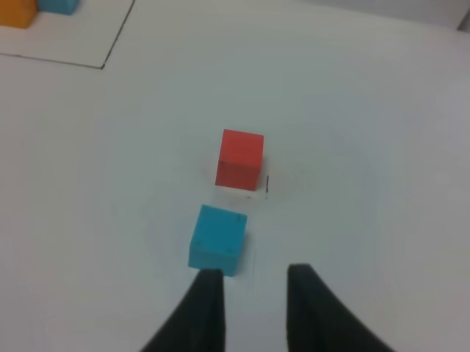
Operator: What is the forward (approach-axis) distance from the jaw tips to the blue block at 218,239? Measure in centimetres.
Robot: approximately 21.3 cm
Operator: What's the left-right separation from the fingertips to the blue block at 218,239? Measure in centimetres.
Robot: left: 1.1 cm
Operator: Would moving the gripper 20 cm in its pointing direction leave it still before the red block at 240,158?
Robot: yes
Operator: Is my end effector aligned on the red block at 240,158 inside 4 cm?
Robot: no
